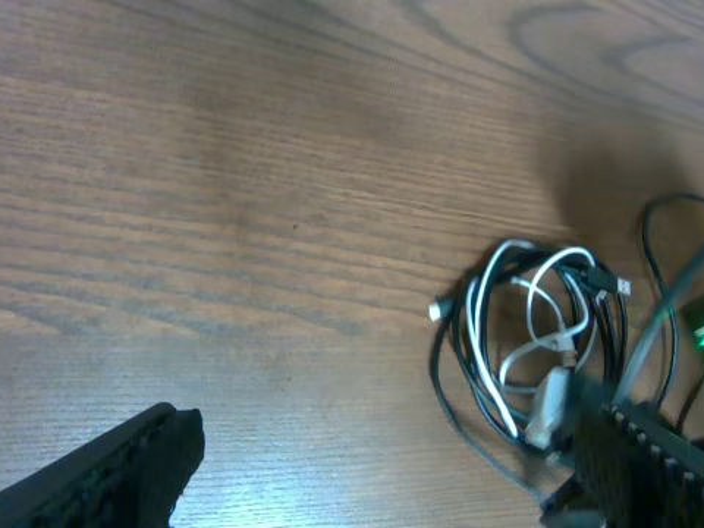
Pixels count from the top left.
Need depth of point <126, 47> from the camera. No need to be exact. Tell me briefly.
Measured from the camera, point <126, 47> is 30 cm away.
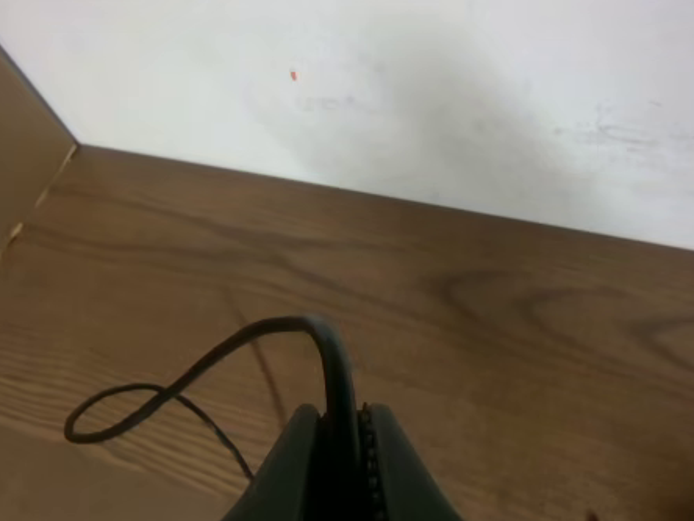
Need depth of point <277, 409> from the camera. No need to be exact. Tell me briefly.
Measured from the camera, point <277, 409> is 50 cm away.
